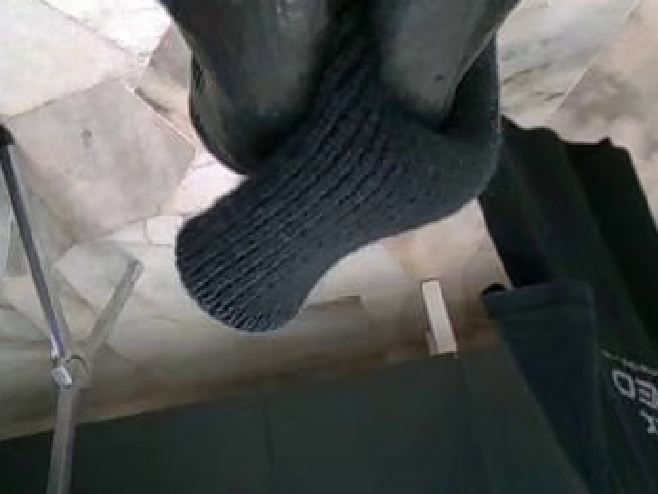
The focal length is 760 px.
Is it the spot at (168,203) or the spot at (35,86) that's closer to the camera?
The spot at (35,86)

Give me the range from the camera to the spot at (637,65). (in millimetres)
Roughly 1177 mm

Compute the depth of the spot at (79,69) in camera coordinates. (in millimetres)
Roughly 1000 mm

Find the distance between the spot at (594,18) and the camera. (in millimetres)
Roughly 1077 mm

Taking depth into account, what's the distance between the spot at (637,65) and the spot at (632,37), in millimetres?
Roughly 68 mm

